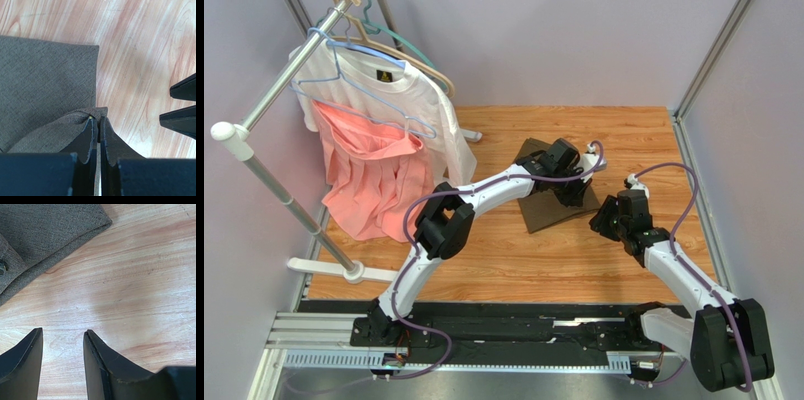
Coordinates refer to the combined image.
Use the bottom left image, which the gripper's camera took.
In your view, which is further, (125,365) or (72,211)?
(72,211)

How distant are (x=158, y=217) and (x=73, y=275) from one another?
0.275 ft

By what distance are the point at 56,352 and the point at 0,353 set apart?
74 millimetres

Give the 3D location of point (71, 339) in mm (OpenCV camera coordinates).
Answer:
(-27, 38, 209)

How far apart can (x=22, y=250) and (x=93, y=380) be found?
0.151m

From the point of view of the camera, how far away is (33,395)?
4.26 inches

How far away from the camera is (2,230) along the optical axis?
20.6 centimetres

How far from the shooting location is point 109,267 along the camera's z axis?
19.2 cm

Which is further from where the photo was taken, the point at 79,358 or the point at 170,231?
the point at 79,358

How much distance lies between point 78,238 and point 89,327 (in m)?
0.083

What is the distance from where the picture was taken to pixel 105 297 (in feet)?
0.643

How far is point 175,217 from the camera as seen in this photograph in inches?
6.93

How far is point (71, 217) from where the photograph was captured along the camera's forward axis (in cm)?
18.9

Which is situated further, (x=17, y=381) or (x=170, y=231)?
(x=170, y=231)

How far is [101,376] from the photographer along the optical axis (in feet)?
0.255

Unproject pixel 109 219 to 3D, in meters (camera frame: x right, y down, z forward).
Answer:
(0.009, -0.068, 0.183)

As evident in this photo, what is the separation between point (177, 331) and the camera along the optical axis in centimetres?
18.6

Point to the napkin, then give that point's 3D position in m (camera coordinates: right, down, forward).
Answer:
(52, 220), at (-0.041, -0.074, 0.193)
